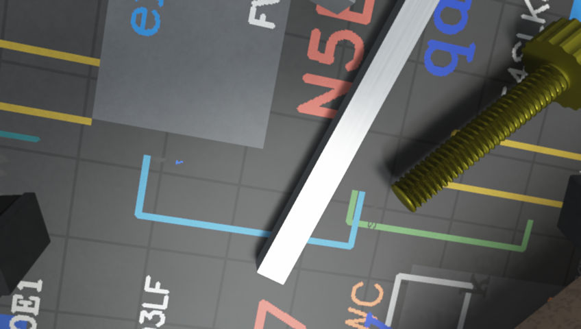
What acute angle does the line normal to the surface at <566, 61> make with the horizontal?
0°
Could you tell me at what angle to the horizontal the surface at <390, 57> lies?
0°
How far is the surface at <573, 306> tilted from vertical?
0°
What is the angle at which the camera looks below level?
78°
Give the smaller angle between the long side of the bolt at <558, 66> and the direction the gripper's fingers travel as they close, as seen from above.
36°
